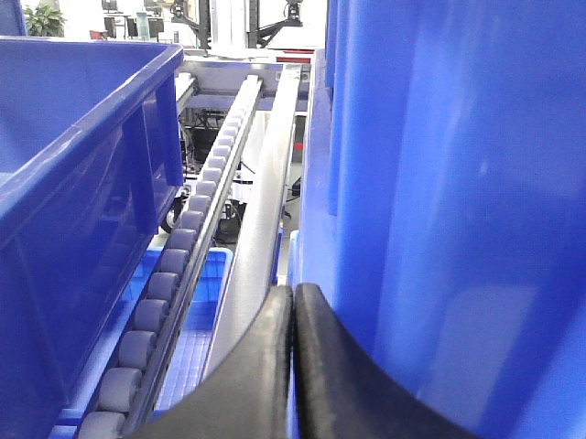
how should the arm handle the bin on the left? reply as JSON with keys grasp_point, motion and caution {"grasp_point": "top rim", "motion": "pull slowly and keep it level", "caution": "avoid catching the neighbouring rollers and metal rail"}
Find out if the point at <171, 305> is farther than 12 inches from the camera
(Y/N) Y.
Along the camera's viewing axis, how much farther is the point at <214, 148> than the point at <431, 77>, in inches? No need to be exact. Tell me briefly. The point at <214, 148> is farther by 22 inches.
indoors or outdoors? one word Indoors
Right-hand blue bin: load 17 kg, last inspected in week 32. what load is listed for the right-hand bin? 17 kg
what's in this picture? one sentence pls A dark gripper points toward a metal rack with a line of grey rollers running between large blue plastic bins.
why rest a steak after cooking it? So it keeps more of its juices
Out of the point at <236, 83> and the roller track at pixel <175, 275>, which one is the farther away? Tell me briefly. The point at <236, 83> lies farther out.
